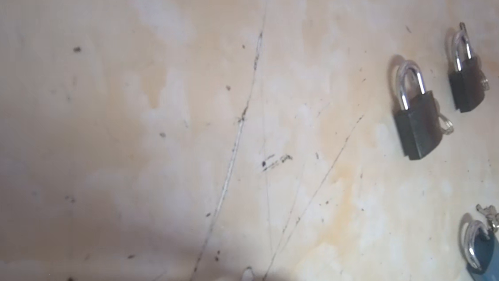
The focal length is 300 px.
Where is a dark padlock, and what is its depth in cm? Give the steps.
Position in the image: (419, 129)
Opposite edges: (396, 83), (434, 148)
Span in the image = √((434 − 396)² + (148 − 83)²) = 75 px
Real span ≈ 4.2 cm
Depth = focal length × real span ÷ span in the image = 300 × 4.2 ÷ 75 = 16.8 cm
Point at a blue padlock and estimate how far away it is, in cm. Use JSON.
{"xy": [481, 247], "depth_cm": 23.5}
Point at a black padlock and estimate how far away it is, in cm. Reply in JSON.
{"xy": [470, 84], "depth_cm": 21.7}
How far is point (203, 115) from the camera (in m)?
0.104
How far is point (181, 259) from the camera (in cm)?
9.9
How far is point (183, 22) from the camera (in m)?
0.100
